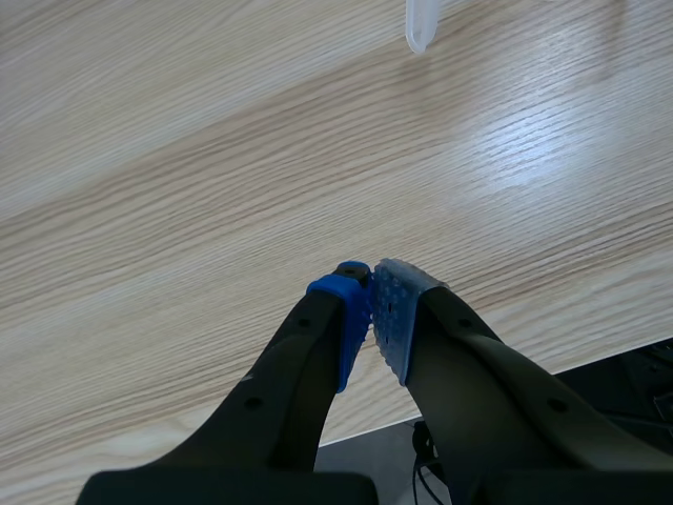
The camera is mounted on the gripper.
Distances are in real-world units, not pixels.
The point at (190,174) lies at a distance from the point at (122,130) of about 0.071 metres.
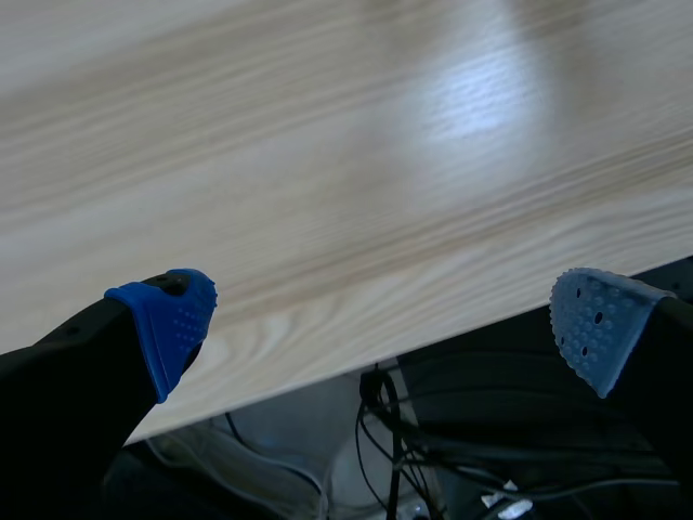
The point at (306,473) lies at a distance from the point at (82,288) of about 0.770 metres.
